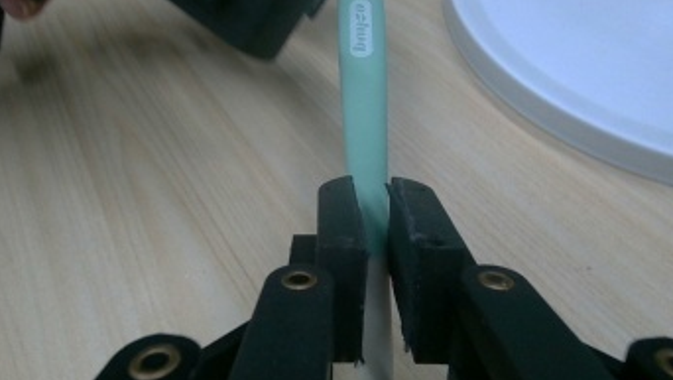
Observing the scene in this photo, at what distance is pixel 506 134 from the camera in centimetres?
15.8

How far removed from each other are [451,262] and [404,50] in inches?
5.36

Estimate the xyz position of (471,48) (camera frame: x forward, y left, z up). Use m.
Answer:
(0.173, -0.055, 0.057)

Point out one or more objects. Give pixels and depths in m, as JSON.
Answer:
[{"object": "mint-green handle", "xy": [363, 77], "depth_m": 0.110}]

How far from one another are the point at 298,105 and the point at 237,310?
0.278ft

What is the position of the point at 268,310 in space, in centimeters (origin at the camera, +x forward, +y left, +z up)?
(6.2, 1.0, -1.8)

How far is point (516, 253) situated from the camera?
133mm

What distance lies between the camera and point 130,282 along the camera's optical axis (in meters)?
0.138

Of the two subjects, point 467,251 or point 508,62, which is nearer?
point 467,251

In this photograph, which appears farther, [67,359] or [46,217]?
[46,217]

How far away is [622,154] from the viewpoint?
0.465 ft

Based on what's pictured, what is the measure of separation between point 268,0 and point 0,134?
0.143 meters

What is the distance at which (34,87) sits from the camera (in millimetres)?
192

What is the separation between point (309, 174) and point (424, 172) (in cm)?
4.1

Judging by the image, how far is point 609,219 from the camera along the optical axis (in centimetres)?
13.7

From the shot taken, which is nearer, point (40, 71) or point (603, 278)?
point (603, 278)

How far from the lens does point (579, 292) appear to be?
125mm

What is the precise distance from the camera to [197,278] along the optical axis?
13.7 cm
